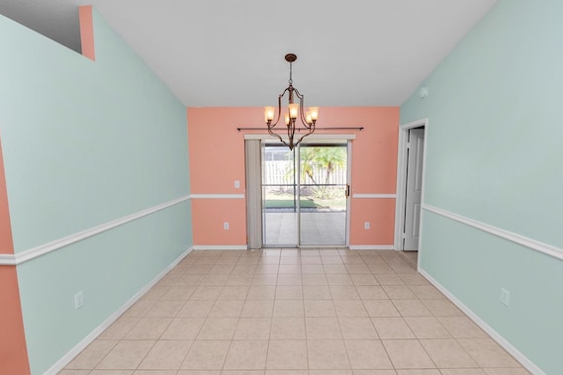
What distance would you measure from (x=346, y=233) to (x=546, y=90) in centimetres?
323

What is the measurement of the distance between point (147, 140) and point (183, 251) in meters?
1.87

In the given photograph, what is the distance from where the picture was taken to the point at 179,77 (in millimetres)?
3404

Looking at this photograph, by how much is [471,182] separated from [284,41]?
7.75 ft

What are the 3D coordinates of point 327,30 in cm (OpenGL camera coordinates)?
(46, 156, -253)

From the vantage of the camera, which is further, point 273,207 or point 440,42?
point 273,207

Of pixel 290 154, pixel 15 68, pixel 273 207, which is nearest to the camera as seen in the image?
pixel 15 68

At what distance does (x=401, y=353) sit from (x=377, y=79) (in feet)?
10.2

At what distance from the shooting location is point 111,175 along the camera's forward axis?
2448mm

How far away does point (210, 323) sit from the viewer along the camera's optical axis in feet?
7.97

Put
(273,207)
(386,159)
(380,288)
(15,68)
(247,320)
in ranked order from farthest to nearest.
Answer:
(273,207) → (386,159) → (380,288) → (247,320) → (15,68)

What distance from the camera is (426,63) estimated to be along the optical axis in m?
2.97

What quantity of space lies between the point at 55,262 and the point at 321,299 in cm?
233

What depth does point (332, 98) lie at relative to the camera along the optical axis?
3882 mm

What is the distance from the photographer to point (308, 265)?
3.72 metres

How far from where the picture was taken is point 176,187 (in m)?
3.86

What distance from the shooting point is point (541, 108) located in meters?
1.70

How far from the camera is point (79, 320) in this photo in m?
2.09

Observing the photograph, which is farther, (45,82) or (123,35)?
(123,35)

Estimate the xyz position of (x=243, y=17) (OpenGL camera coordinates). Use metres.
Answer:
(-0.34, 1.58, -2.41)

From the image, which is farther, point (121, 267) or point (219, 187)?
point (219, 187)

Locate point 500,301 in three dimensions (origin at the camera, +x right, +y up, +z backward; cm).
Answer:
(181, -94, -203)

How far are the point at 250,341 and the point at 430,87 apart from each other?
3452mm
